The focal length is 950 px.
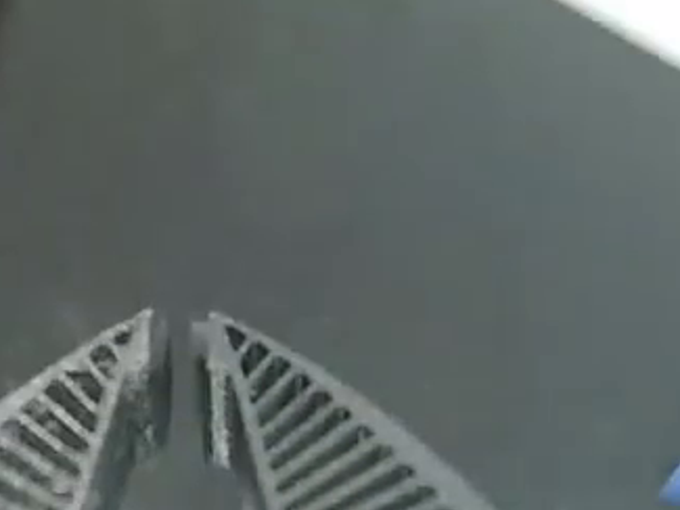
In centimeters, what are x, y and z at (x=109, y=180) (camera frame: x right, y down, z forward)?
(-7.8, -2.5, 31.8)

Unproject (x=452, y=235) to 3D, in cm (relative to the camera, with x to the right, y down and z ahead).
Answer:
(4.8, -0.9, 41.3)

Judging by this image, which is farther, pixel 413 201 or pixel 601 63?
pixel 601 63

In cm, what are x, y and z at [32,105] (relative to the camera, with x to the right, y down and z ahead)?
(-10.4, -5.1, 31.2)

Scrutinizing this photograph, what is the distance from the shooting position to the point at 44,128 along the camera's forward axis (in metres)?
0.311

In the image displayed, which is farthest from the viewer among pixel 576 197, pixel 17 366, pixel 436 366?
pixel 576 197

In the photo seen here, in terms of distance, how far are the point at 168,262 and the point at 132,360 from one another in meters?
0.202

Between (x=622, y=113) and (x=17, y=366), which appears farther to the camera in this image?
(x=622, y=113)

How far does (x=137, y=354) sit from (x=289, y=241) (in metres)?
0.236

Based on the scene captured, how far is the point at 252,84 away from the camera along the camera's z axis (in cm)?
37.8

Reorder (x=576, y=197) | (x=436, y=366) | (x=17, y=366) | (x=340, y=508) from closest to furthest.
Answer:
(x=340, y=508) → (x=17, y=366) → (x=436, y=366) → (x=576, y=197)

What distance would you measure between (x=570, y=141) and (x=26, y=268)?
30.6 centimetres

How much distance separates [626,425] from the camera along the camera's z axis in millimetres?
427

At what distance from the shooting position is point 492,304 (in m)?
0.409

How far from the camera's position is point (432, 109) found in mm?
440

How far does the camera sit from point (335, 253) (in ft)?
1.202

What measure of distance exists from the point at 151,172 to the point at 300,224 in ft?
0.205

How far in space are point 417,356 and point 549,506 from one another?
0.074 meters

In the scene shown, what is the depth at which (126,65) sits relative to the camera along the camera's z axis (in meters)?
0.344

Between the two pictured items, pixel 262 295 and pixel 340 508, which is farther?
pixel 262 295

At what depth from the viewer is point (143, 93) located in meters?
0.342

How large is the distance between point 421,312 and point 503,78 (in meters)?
0.161

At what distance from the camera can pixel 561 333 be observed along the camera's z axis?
16.82 inches
